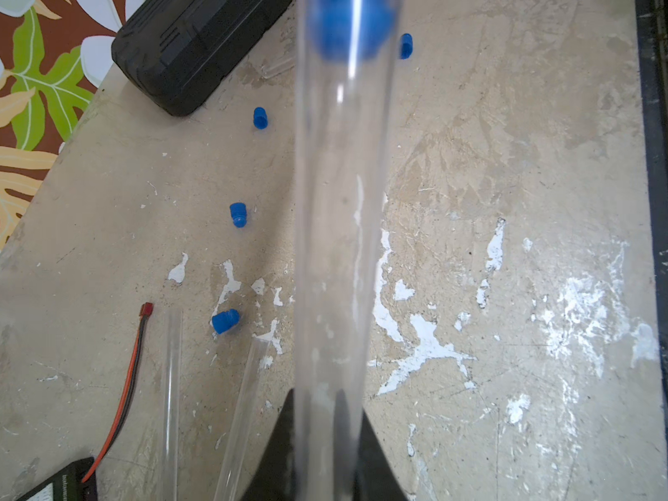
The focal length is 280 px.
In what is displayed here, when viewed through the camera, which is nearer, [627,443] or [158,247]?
[627,443]

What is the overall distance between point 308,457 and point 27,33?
63.9cm

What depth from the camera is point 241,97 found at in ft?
1.156

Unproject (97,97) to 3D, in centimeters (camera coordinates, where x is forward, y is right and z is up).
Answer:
(45.0, -39.7, 24.0)

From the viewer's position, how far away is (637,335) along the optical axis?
0.185 m

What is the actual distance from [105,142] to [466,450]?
1.787 ft

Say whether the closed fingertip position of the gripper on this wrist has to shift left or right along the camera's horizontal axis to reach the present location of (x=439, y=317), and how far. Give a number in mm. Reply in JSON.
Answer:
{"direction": "right", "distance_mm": 82}

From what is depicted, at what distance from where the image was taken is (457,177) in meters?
0.247

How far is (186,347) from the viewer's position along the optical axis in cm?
25.6

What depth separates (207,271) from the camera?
27.9 cm

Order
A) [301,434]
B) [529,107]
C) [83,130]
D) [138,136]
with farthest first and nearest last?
[83,130] > [138,136] > [529,107] > [301,434]

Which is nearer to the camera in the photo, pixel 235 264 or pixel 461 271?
pixel 461 271

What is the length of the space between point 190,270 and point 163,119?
23.2cm

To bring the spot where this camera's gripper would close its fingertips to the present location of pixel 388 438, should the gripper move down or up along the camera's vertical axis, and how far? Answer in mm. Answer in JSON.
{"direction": "down", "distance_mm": 72}

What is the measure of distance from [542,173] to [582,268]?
0.244 feet

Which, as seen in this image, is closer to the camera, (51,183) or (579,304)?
(579,304)

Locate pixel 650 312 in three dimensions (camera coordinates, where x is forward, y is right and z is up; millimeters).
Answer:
(187, 199, -37)

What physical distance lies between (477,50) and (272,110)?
223 millimetres

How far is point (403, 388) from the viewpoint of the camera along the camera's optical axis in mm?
205

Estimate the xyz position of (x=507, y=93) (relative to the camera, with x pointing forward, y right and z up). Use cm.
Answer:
(26.2, 15.7, 13.4)

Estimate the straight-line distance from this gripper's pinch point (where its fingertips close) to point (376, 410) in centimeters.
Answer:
12.8

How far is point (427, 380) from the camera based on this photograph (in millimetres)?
203

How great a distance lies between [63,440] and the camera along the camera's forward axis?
0.256 metres

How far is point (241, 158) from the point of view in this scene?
31.7cm

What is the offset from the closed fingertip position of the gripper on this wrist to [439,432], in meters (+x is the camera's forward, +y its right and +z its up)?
(0.096, 0.074, -0.064)

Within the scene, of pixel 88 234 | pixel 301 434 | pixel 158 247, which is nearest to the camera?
pixel 301 434

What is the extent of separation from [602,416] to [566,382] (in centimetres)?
2.2
